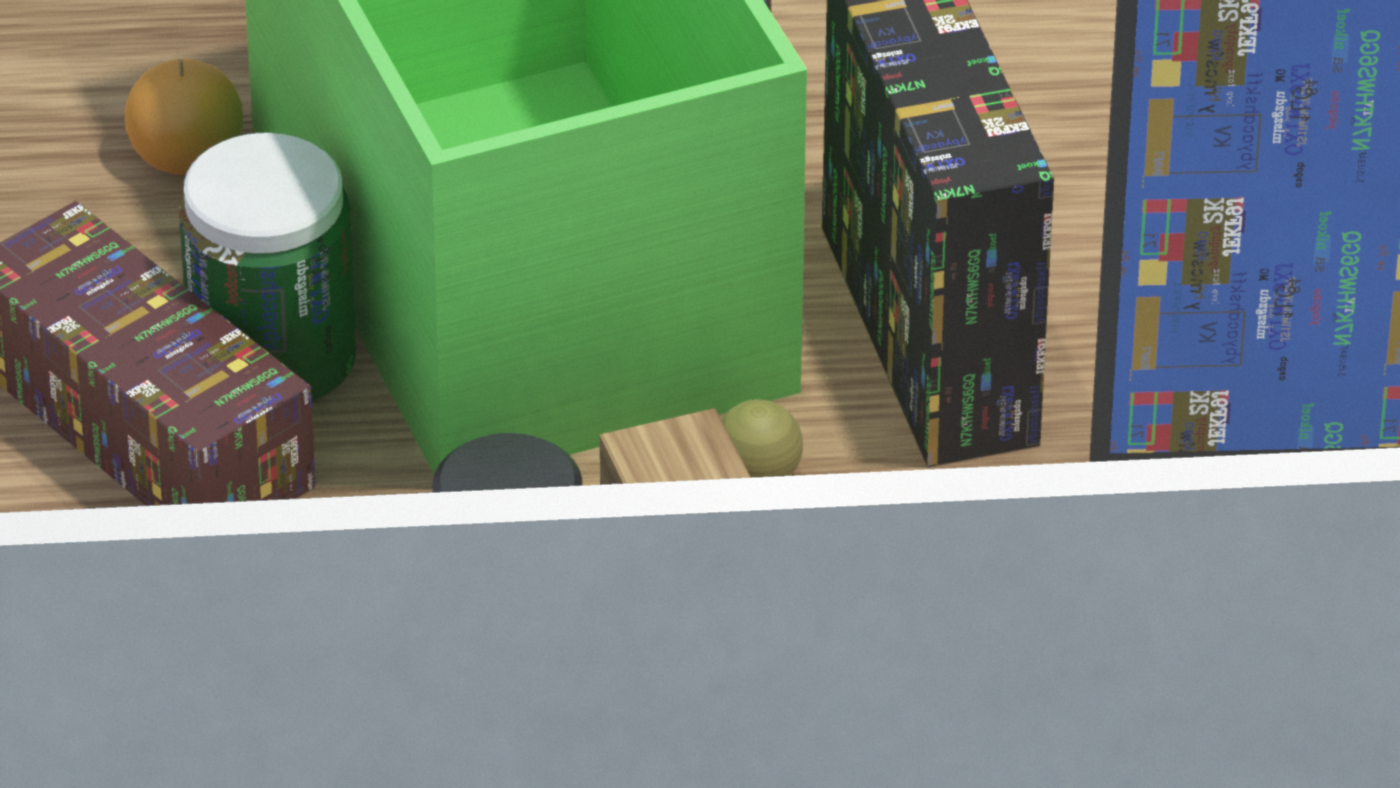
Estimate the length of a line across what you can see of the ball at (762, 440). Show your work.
Real size ~ 3.5 cm
Endpoints: (738, 453), (797, 423)
Apparent size = sqrt((797 - 738)**2 + (453 - 423)**2) = 66 px
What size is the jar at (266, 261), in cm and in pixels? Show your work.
Real size ~ 11.4 cm
Endpoints: (261, 133), (270, 353)
Apparent size = sqrt((270 - 261)**2 + (353 - 133)**2) = 220 px
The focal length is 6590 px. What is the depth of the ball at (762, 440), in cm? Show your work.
Distance = focal length * real size / apparent size = 6590 * 3.5 / 66 = 349.5 cm
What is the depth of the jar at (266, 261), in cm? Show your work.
Distance = focal length * real size / apparent size = 6590 * 11.4 / 220 = 341.5 cm
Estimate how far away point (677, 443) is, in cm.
330.4
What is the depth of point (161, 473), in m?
3.35
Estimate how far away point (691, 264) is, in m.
3.36
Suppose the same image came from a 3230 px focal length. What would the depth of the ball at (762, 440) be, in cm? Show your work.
Distance = focal length * real size / apparent size = 3230 * 3.5 / 66 = 171.3 cm
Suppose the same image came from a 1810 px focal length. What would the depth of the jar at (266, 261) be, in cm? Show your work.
Distance = focal length * real size / apparent size = 1810 * 11.4 / 220 = 93.8 cm
